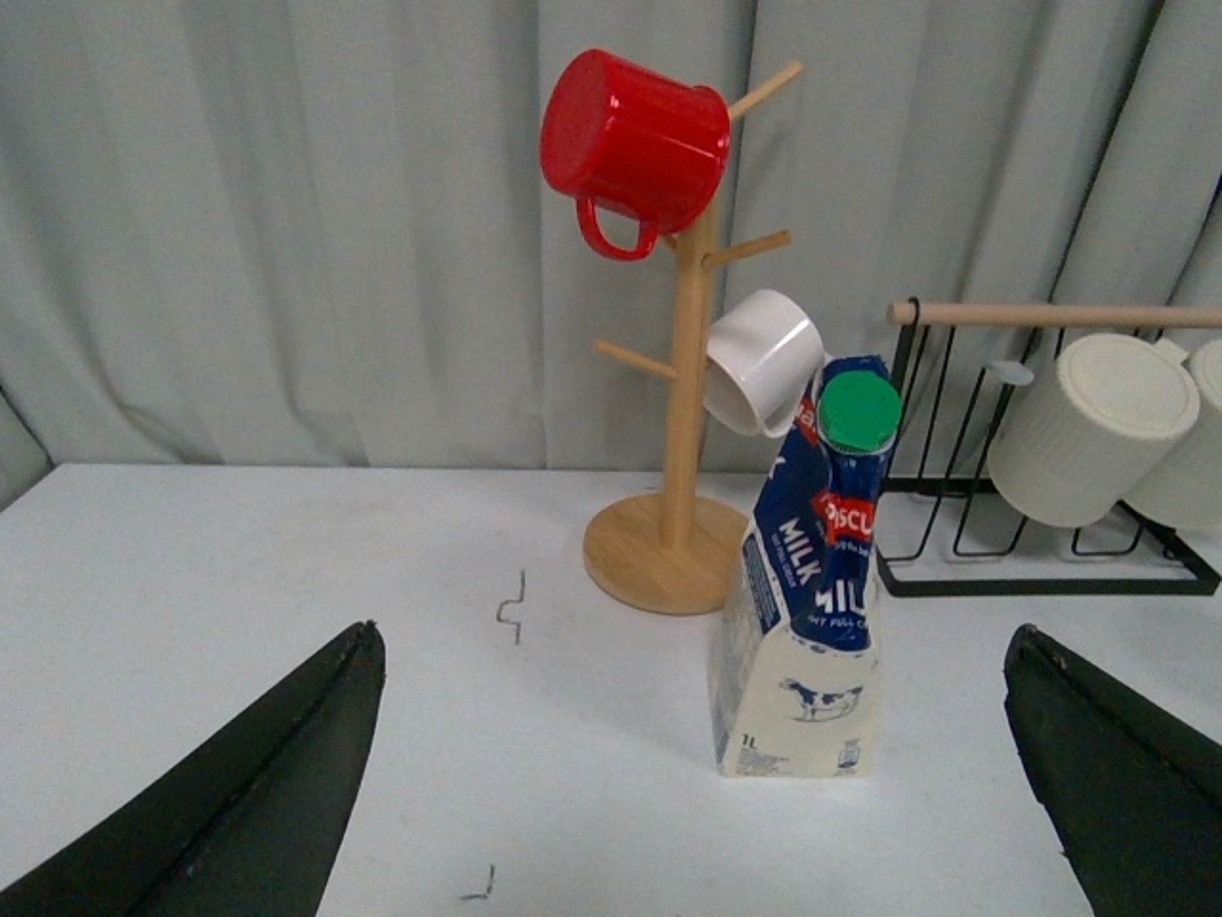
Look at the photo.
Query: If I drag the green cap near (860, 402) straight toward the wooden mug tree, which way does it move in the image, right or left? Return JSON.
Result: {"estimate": "left"}
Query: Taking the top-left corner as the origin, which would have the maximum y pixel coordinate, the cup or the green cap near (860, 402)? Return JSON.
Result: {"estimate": "the green cap"}
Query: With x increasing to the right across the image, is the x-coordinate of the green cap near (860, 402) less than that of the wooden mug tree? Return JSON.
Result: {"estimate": "no"}
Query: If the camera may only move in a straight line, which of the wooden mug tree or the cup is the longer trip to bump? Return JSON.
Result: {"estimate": "the wooden mug tree"}
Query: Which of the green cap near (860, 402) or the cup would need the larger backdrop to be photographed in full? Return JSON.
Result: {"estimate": "the cup"}
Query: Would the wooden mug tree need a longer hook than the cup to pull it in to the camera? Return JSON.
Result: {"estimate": "yes"}
